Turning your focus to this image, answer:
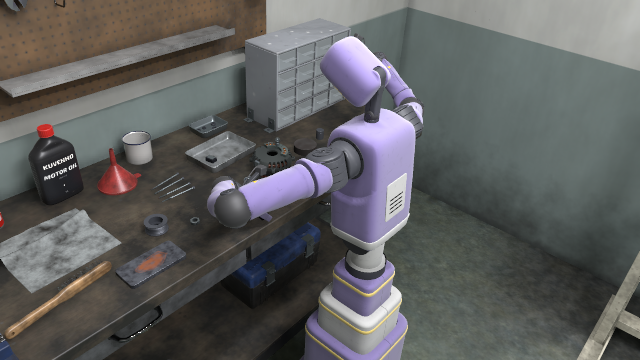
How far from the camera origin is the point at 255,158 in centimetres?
163.4

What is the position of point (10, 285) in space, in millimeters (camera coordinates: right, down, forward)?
(-731, 249, 1227)

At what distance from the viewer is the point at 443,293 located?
97.76 inches

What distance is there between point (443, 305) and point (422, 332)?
20.4 centimetres

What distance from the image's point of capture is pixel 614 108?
2263 millimetres

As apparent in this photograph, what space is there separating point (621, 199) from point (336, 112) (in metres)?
1.415

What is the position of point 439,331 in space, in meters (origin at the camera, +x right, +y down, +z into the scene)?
(0.527, 0.668, 2.293)

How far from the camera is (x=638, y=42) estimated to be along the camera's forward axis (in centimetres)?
210.4

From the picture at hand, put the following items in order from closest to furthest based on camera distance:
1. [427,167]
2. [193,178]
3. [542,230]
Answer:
[193,178]
[542,230]
[427,167]

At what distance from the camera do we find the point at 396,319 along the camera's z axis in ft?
5.380

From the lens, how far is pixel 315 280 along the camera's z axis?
7.118 feet

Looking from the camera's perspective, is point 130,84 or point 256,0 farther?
point 256,0

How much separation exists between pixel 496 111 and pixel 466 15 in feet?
1.639

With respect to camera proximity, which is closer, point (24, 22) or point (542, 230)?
point (24, 22)

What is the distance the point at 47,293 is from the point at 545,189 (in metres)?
2.282

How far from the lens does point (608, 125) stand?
2.307 m

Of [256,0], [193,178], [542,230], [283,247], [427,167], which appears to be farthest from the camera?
[427,167]

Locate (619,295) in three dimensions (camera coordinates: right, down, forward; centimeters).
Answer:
(122.2, 47.1, 212.2)

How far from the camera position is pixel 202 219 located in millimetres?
1466

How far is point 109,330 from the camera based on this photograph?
3.794ft

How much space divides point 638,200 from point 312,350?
5.505 feet

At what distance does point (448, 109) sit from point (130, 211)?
1882 millimetres

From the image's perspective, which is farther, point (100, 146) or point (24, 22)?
point (100, 146)
